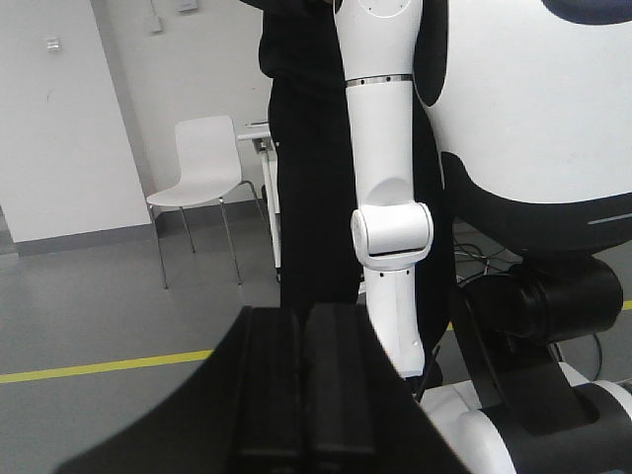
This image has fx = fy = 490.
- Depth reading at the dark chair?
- I can't see the dark chair here.
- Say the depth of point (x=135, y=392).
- The camera is 1.83 m from point (x=135, y=392).
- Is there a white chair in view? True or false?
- true
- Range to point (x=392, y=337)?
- Roughly 0.66 m from the viewpoint.
